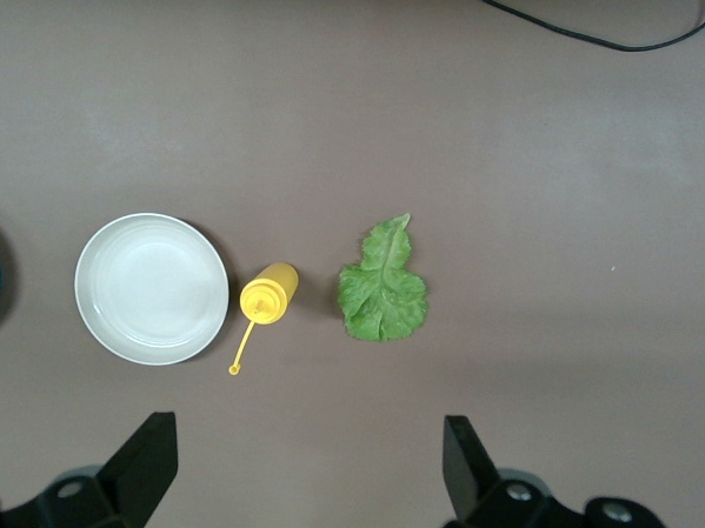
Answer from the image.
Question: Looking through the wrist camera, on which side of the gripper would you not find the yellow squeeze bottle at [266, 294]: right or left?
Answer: right

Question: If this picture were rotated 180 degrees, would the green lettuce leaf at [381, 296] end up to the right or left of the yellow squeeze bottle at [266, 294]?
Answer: left

